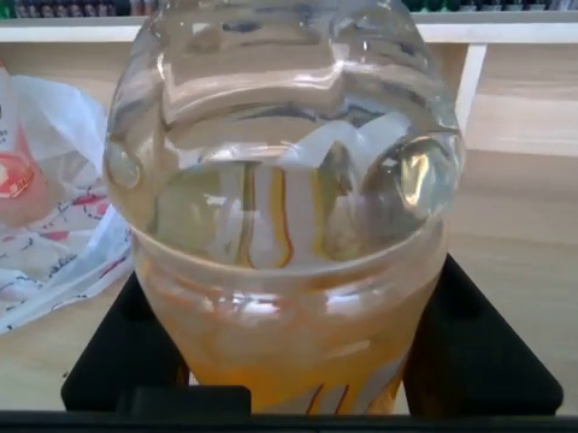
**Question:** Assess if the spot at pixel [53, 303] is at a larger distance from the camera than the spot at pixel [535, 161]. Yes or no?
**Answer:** no

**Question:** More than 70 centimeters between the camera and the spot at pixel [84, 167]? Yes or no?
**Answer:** no

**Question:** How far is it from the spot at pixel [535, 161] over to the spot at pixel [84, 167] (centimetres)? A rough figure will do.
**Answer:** 59 centimeters

